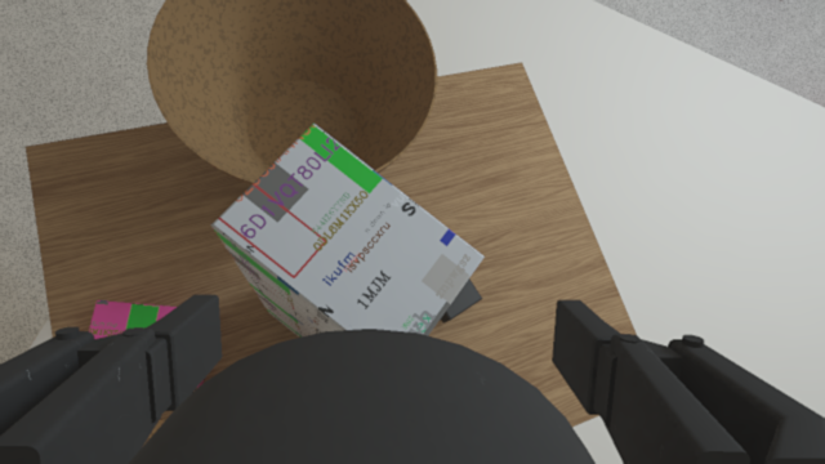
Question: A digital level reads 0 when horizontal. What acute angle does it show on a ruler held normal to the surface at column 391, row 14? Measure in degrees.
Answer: 18

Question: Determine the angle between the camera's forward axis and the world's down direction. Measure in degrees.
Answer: 20

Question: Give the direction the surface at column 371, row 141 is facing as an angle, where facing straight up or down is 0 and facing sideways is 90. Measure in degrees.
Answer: 56

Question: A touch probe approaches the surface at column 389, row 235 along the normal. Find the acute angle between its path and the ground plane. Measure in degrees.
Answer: 90

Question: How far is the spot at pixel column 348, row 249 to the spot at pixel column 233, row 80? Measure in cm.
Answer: 32.1

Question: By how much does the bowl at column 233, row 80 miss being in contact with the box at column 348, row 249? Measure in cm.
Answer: 2.6

